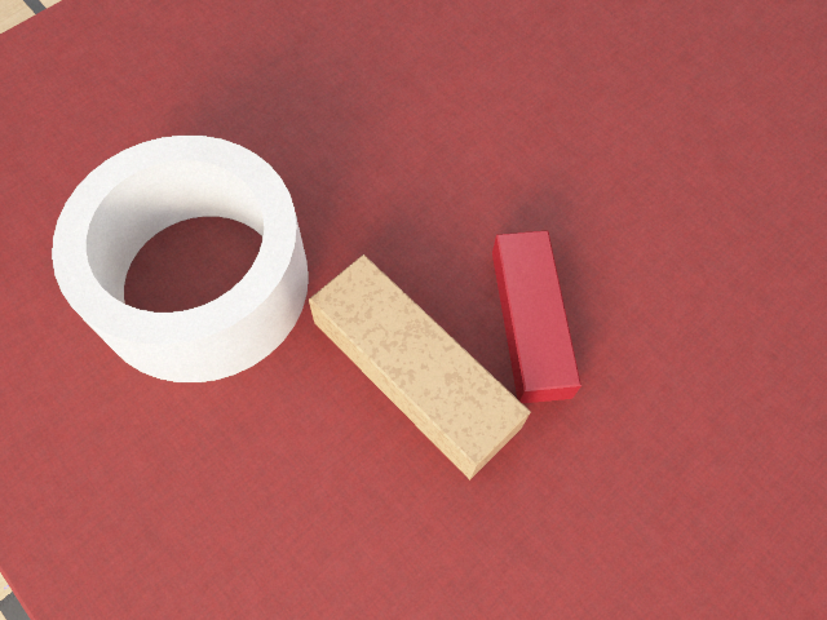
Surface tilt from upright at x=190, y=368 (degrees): 0 deg
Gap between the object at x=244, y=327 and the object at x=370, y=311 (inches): 0.3 in
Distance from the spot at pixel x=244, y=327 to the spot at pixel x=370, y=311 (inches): 2.2 in
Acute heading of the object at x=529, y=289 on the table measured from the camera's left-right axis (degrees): 84 deg
